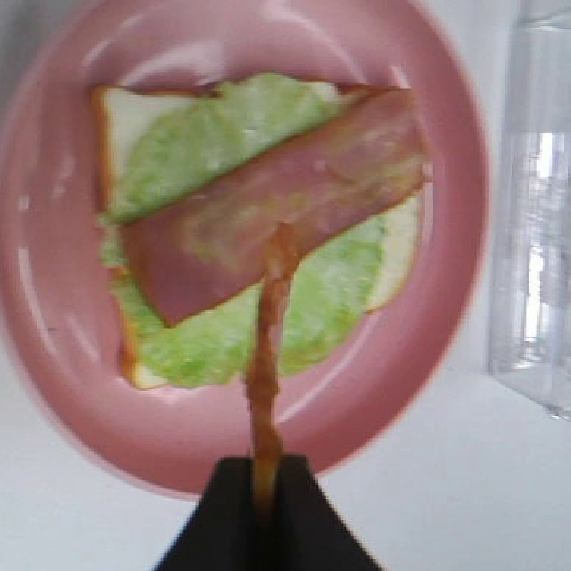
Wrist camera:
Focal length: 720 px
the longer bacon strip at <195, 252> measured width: 4.3 centimeters.
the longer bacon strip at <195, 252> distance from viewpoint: 25.4 centimeters.
